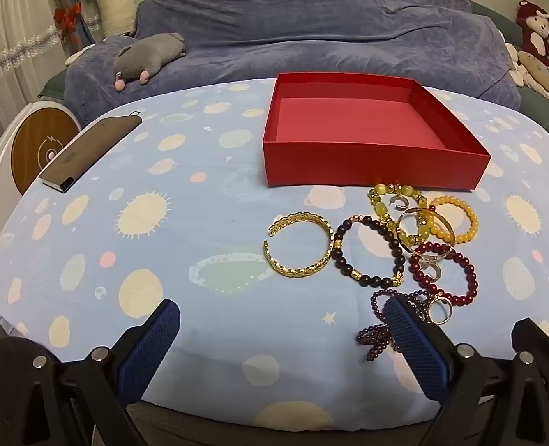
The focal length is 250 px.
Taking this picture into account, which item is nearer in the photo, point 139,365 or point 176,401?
point 139,365

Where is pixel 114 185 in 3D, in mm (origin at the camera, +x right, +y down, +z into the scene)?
(-218, -52, 292)

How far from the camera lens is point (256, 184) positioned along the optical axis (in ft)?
0.847

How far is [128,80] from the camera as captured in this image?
2.870 ft

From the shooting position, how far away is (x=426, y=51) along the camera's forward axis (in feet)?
2.641

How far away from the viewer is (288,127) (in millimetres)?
326

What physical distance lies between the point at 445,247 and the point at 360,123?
218 mm

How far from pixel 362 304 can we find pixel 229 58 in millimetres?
1081

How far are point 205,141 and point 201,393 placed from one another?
0.302m

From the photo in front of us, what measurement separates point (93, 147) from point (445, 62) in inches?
51.34

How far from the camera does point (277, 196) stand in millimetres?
243

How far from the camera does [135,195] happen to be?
0.270 metres

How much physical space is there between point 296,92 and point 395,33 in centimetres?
109.8

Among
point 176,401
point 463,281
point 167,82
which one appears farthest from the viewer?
point 167,82

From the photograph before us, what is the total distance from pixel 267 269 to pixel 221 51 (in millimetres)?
1247

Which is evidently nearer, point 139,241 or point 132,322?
point 132,322

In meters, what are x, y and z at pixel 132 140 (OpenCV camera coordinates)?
(-0.246, -0.143, 0.372)

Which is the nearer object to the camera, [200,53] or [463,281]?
[463,281]

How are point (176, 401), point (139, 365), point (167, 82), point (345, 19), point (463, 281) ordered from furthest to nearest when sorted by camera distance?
point (345, 19) > point (167, 82) > point (463, 281) > point (176, 401) > point (139, 365)

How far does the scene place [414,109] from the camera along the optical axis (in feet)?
1.170

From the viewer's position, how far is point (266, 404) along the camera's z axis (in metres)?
0.127

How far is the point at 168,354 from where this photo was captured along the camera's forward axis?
15.2 centimetres

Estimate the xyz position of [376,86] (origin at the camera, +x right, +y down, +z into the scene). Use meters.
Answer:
(0.173, -0.234, 0.363)
